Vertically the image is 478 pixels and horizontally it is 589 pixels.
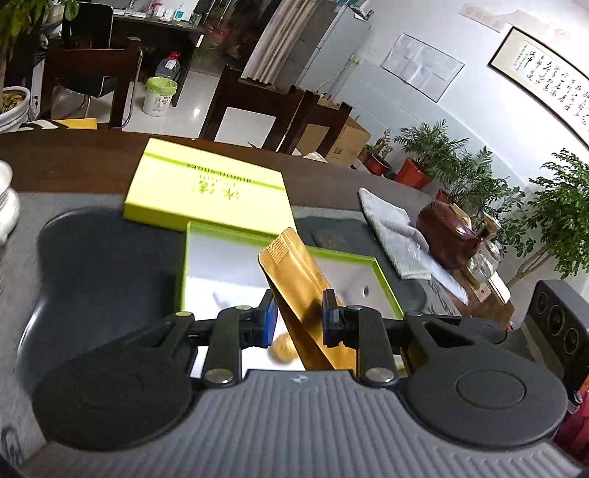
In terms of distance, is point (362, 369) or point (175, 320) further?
point (175, 320)

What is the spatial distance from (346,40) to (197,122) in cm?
228.7

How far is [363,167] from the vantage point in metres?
2.93

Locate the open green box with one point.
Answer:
(184, 257)

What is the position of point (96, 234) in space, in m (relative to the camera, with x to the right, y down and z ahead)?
(-0.278, 0.005, 0.301)

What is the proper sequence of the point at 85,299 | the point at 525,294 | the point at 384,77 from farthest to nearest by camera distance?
the point at 384,77 → the point at 525,294 → the point at 85,299

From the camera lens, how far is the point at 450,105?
229.3 cm

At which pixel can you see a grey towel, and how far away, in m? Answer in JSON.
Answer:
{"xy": [390, 235], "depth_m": 0.694}

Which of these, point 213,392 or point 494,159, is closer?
point 213,392

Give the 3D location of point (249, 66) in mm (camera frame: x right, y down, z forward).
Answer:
(-704, -2333, 3328)

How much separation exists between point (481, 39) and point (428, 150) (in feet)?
5.04

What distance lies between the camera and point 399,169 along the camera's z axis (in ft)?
9.02

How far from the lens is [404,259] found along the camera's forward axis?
2.115 ft

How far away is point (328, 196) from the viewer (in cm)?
69.9

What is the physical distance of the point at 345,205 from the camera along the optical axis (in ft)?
2.33

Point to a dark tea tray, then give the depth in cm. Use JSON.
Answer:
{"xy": [92, 265], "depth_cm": 27.2}

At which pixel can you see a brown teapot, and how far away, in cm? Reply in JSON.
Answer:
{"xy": [445, 235], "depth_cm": 70.0}

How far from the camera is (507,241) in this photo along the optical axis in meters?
1.67

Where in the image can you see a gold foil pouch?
(291, 265)

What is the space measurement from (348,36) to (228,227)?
3656 millimetres

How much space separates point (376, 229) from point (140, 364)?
66.5 cm

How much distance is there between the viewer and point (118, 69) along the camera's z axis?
0.70 meters
